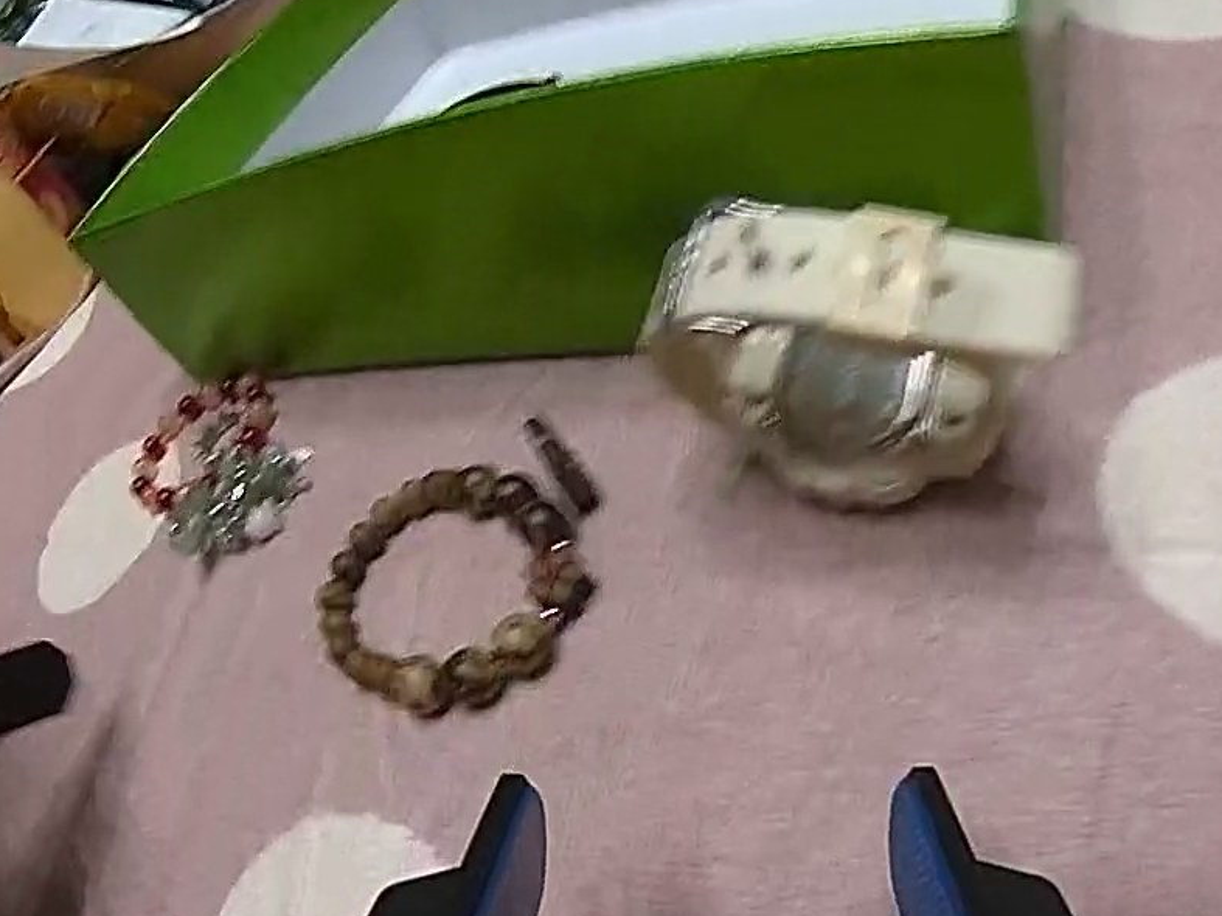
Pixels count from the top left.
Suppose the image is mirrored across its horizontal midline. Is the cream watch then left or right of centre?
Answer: right
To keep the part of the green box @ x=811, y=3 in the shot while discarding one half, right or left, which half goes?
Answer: left
